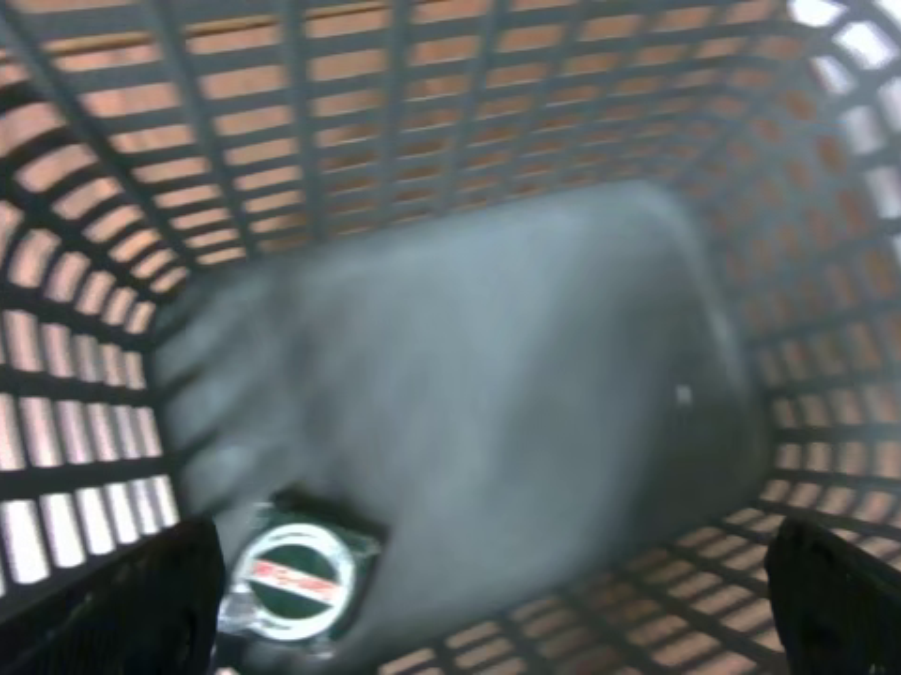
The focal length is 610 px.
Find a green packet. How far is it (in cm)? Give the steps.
Position in the image: (305, 563)
Opposite edges: (239, 557), (355, 610)
Apparent size = sqrt((355 - 239)**2 + (610 - 557)**2) = 128 px
True size ~ 6.4 cm
Depth = focal length * true size / apparent size = 610 * 6.4 / 128 = 30.5 cm
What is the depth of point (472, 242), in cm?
38.4
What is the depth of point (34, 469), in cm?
21.3
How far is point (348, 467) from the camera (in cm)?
34.5
